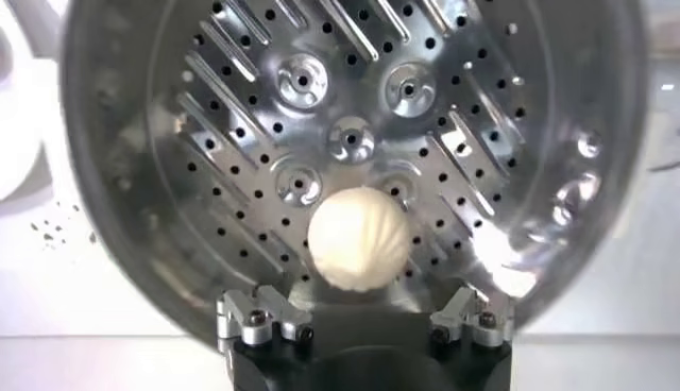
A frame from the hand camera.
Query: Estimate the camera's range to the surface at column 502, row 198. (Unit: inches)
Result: 10.2 inches.
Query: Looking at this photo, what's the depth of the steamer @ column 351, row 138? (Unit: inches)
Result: 9.9 inches.
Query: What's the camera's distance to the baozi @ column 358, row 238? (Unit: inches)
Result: 9.2 inches.
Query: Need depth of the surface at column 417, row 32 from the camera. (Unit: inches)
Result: 8.8 inches.
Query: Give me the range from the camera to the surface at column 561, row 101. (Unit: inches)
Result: 8.9 inches.
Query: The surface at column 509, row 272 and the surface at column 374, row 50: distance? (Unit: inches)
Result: 6.7 inches.
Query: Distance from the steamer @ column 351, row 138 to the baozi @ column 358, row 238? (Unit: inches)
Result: 2.8 inches.
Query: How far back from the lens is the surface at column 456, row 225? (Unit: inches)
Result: 10.6 inches.
